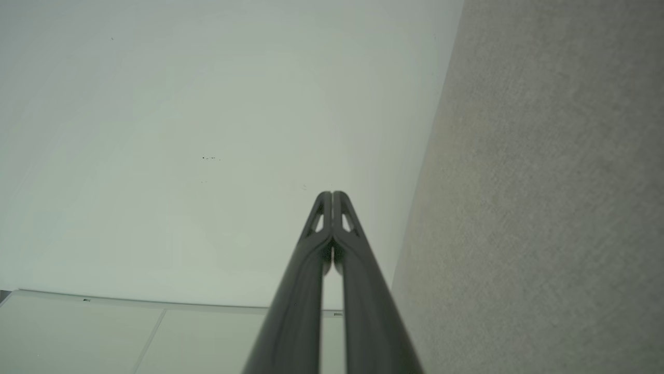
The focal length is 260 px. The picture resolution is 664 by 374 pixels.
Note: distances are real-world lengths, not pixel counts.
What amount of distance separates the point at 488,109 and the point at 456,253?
0.143 meters

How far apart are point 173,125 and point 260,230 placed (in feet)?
1.054

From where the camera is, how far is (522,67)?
17.1 cm

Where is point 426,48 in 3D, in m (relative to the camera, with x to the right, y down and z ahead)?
(0.181, -0.259, 0.476)

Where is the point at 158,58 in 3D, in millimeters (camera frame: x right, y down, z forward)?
(-332, -240, 473)

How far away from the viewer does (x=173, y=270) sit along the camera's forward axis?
739 mm

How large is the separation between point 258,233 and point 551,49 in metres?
0.662

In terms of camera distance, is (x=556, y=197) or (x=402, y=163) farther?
(x=402, y=163)

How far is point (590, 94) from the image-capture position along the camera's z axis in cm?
12.6

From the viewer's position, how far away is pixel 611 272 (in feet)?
0.383

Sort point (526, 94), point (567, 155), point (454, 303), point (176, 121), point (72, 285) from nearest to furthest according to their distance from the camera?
point (567, 155) → point (526, 94) → point (454, 303) → point (176, 121) → point (72, 285)

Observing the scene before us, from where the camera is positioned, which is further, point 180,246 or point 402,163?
point 180,246

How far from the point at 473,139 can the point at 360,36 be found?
0.337 metres

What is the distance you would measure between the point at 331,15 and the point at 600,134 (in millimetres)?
453

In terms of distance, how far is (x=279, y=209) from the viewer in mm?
639

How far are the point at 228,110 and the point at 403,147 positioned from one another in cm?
37.9

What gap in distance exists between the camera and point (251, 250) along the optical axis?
0.710 meters

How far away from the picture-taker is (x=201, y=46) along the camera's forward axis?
1.529 ft

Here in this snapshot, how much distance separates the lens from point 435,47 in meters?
0.477

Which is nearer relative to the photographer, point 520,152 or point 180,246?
point 520,152

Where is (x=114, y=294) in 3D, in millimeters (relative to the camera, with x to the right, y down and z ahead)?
(-695, 352, 778)

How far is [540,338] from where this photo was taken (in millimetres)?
157

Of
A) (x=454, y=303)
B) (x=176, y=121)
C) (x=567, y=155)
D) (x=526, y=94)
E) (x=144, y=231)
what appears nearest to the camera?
(x=567, y=155)
